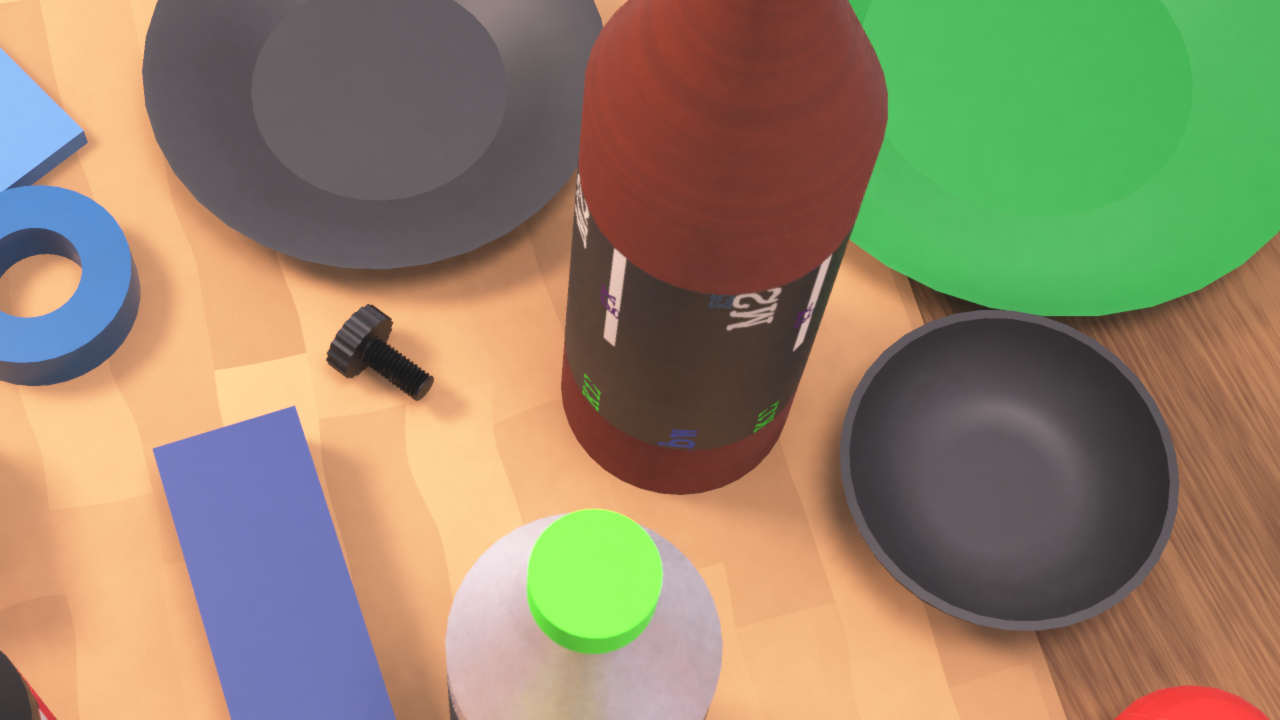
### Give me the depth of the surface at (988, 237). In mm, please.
Roughly 704 millimetres

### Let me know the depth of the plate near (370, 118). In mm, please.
Roughly 713 millimetres

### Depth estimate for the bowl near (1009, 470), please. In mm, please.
Roughly 676 millimetres

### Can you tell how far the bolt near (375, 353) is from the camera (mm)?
Roughly 666 millimetres

